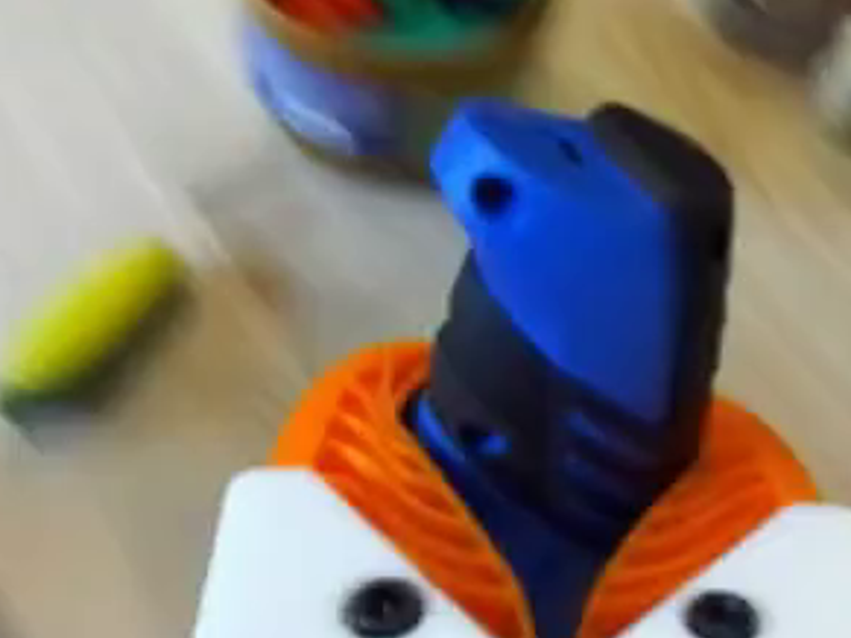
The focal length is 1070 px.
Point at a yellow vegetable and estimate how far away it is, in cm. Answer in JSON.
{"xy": [97, 314], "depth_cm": 40.3}
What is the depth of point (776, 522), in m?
0.158
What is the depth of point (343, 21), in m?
0.457
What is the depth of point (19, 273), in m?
0.442
